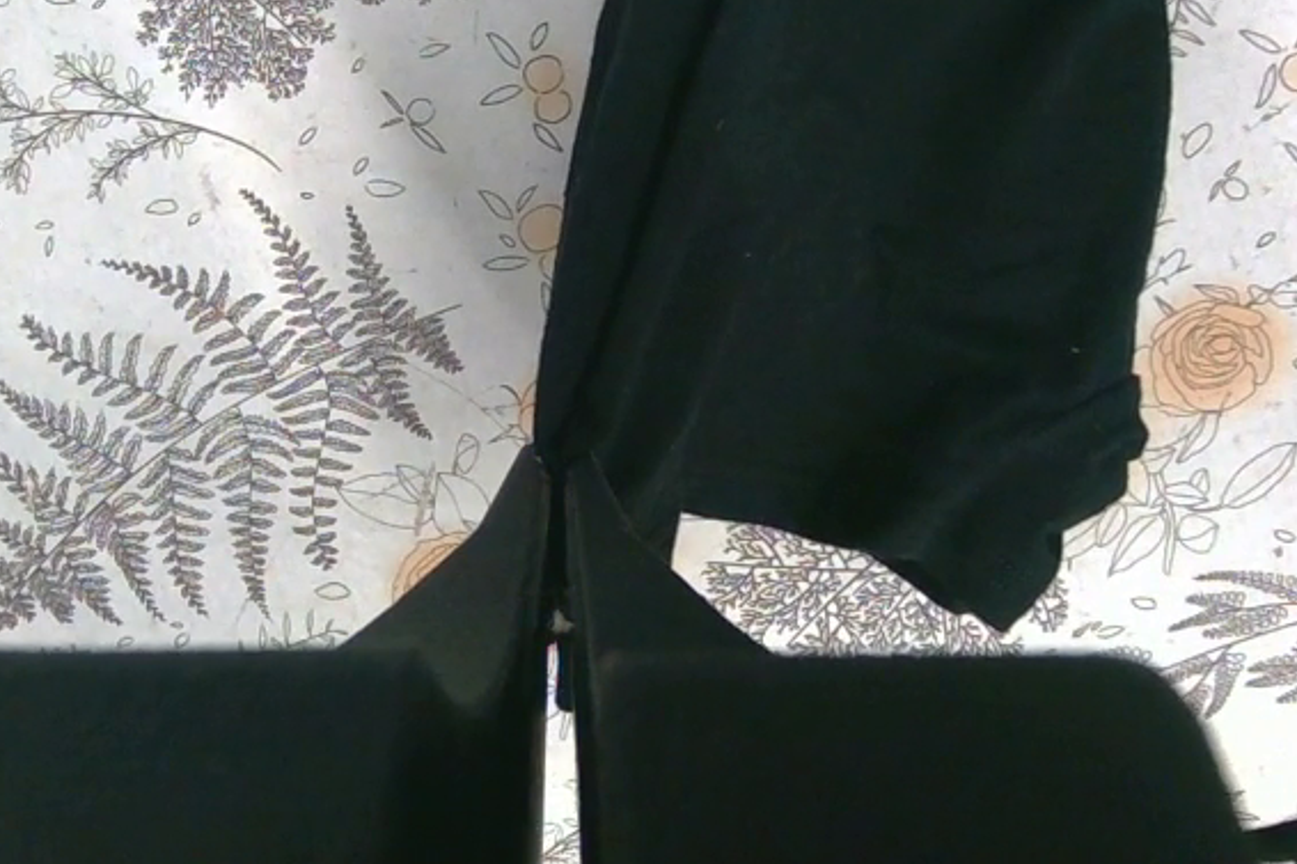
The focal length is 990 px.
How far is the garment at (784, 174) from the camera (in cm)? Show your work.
Actual span ~ 13.1 cm
Opposite edges: (573, 154), (1155, 211)
Apparent span = sqrt((1155 - 573)**2 + (211 - 154)**2) = 585 px
Distance from the camera = focal length * actual span / apparent span = 990 * 13.1 / 585 = 22.2 cm
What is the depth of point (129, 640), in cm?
26.8
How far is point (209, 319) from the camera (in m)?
0.254
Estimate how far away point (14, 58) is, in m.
0.253
